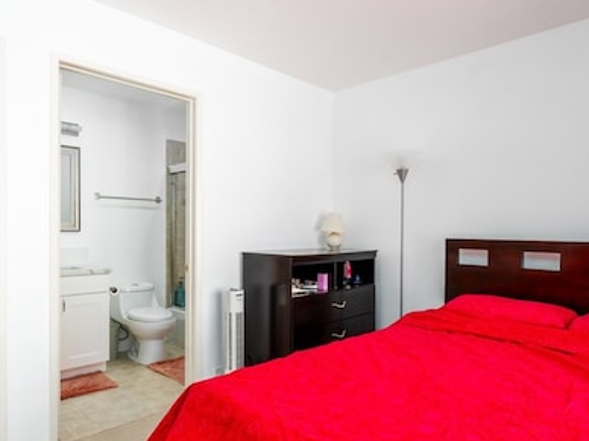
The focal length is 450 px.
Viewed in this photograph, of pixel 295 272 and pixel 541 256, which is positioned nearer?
pixel 541 256

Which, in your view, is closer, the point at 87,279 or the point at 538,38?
the point at 538,38

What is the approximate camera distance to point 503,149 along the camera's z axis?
2.99 metres

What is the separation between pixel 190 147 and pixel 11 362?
5.28 ft

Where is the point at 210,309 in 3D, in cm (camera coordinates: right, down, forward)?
(-58, 63, 308)

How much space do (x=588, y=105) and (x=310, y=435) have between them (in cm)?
256

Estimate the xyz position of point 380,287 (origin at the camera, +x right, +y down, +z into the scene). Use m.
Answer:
(0.71, 0.55, 3.63)

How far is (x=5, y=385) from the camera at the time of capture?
7.03 feet

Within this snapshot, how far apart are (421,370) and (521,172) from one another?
1.77 meters

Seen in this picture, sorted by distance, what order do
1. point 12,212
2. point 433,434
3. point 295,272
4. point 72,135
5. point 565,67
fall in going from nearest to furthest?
point 433,434
point 12,212
point 565,67
point 295,272
point 72,135

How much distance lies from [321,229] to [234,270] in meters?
0.97

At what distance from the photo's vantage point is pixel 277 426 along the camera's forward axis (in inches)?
48.8

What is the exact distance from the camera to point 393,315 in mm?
3504

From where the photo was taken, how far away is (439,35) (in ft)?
9.49

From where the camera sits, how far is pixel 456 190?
10.5 ft

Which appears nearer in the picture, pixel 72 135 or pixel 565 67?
pixel 565 67

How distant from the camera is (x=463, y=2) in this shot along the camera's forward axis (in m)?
2.47

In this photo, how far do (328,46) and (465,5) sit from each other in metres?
0.91

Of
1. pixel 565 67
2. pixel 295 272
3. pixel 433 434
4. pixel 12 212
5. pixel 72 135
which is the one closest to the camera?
pixel 433 434

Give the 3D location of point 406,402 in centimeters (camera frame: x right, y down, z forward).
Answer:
(36, 59, 141)

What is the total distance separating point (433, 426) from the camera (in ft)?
4.05

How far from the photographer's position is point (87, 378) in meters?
3.46

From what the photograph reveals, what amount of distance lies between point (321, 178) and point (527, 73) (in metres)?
1.73
